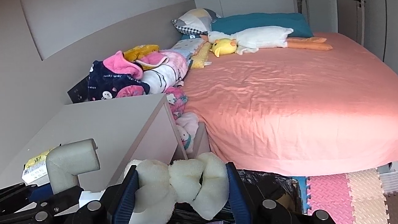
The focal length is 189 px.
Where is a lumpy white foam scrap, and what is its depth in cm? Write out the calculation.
Pixel: (181, 191)
Endpoints: (169, 181), (200, 181)
Size in pixels = 200 − 169 = 31 px
Physical size ≈ 1.8 cm
Distance from the camera = focal length × physical size ÷ size in pixels = 189 × 1.8 ÷ 31 = 11.0 cm
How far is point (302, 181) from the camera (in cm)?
89.8
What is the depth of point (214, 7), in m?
2.457
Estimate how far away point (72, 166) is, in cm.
16.2
